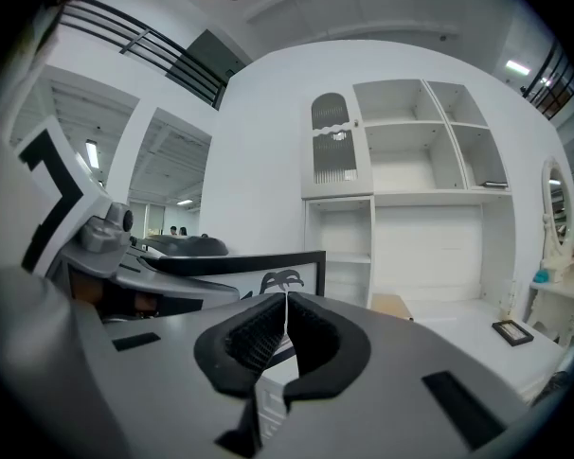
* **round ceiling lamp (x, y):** Not visible.
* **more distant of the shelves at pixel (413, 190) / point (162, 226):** Point (162, 226).
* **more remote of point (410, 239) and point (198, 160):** Point (198, 160).
